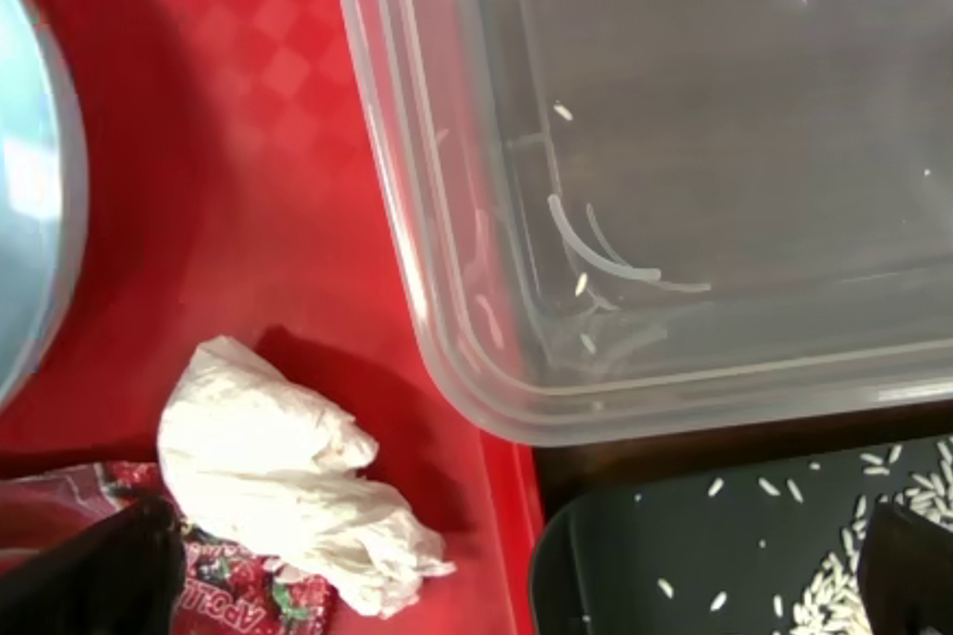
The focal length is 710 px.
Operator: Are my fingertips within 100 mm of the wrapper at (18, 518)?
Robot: No.
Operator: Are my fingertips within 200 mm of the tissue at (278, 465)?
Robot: Yes.
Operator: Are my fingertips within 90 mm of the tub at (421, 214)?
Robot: Yes.
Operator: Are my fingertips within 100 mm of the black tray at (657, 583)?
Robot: No.
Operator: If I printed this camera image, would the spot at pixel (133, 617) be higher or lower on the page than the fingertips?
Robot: Lower.
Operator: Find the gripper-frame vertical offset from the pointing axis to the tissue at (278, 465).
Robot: Down 48 mm.
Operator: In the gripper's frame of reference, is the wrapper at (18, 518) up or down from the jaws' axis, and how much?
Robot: Down 83 mm.
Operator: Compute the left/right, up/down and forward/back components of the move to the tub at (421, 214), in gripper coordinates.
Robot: Left 15 mm, up 34 mm and forward 32 mm.
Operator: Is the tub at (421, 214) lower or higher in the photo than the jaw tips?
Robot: Higher.
